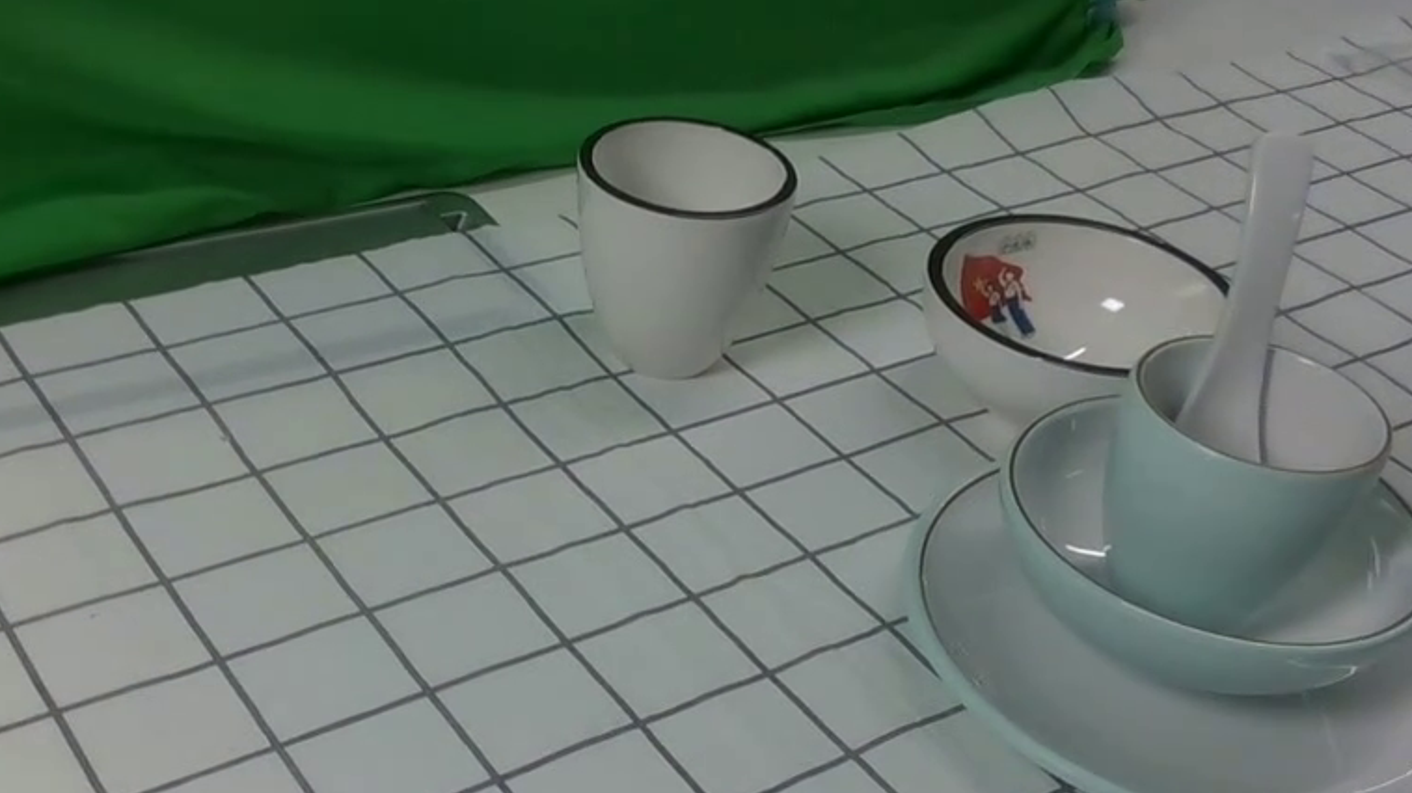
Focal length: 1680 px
Input: Does the black-rimmed cup located at [712, 166] measure less than 1.5 inches from side to side?
Output: No
Input: Along its longest axis, how long is the black-rimmed cup located at [712, 166]? Report lengths in inches.
Output: 3.9
